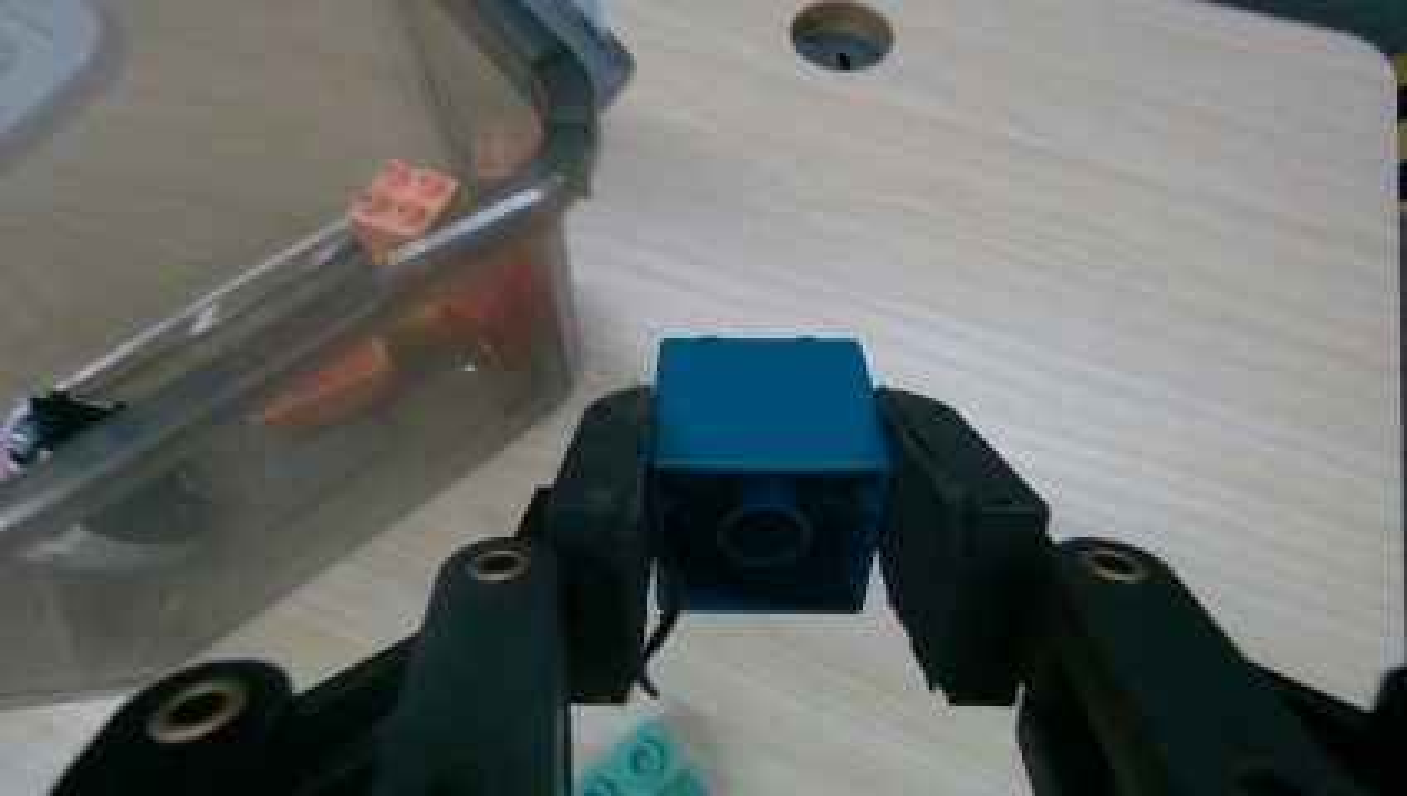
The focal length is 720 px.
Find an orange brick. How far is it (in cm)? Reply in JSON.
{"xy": [406, 203], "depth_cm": 27.5}
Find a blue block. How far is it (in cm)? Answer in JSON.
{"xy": [768, 456], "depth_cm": 8.8}
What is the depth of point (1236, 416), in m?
0.265
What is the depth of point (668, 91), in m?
0.333
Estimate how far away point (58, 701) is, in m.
0.209
